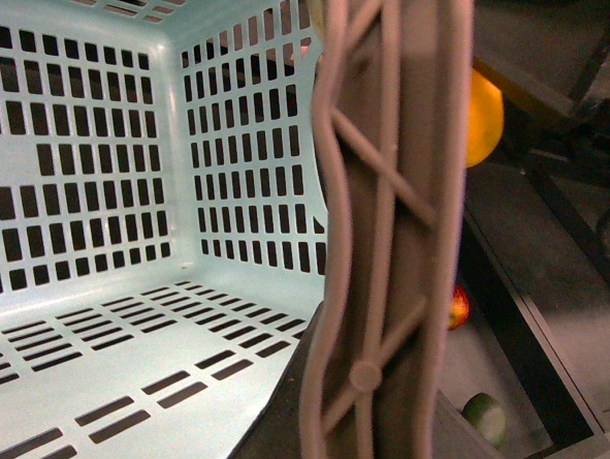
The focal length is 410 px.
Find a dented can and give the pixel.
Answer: not visible
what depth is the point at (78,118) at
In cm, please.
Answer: 29.3
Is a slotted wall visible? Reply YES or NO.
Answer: YES
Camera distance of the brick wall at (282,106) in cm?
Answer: not in frame
